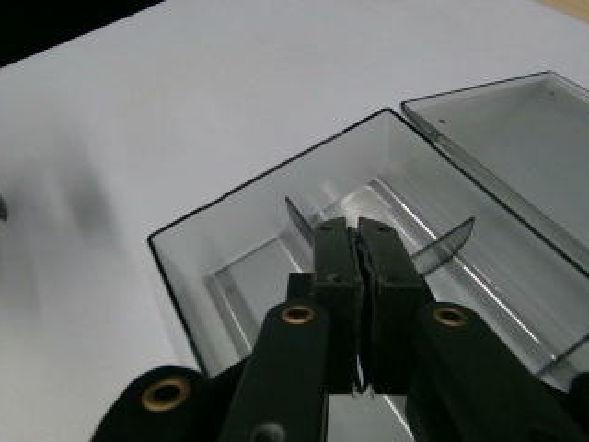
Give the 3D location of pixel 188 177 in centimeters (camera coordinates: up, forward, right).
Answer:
(2.7, 25.0, -6.5)

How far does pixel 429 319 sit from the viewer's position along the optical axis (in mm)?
65

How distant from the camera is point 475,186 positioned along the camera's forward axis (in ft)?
0.523

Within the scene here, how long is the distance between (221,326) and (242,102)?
0.536 feet

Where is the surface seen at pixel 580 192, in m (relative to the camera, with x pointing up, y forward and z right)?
(0.014, 0.193, 0.143)

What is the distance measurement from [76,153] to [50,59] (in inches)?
6.01

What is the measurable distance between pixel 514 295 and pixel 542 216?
0.162ft

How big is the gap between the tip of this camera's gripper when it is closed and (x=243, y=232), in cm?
9.0

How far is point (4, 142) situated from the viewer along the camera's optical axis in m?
0.311

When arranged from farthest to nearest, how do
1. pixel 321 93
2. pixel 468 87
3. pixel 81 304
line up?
pixel 321 93 → pixel 468 87 → pixel 81 304

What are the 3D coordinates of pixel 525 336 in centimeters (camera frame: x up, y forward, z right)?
(-4.7, 15.7, 9.3)

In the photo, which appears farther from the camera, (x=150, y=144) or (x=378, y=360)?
(x=150, y=144)

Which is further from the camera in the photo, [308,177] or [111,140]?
[111,140]

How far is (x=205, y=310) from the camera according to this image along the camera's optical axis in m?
0.196

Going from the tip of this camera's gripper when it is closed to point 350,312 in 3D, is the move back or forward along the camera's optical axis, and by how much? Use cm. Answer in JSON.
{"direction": "back", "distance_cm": 3.9}

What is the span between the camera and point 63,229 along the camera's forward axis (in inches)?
9.68

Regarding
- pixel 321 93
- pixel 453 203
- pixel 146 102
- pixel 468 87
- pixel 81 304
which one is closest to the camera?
pixel 453 203

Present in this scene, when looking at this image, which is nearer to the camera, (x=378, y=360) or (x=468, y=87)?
(x=378, y=360)

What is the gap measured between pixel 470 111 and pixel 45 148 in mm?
295

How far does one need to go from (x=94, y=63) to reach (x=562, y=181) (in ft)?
1.212

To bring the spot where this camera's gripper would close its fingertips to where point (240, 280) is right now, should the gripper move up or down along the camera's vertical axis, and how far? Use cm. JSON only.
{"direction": "down", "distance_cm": 2.3}

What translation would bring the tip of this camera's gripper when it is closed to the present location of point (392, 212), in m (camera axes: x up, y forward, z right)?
(0.011, 0.092, 0.037)

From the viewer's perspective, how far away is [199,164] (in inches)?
10.04

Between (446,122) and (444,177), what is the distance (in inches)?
2.96

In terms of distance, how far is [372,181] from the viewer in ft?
0.712

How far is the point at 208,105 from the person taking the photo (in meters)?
0.289

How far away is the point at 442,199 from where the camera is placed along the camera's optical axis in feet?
0.615
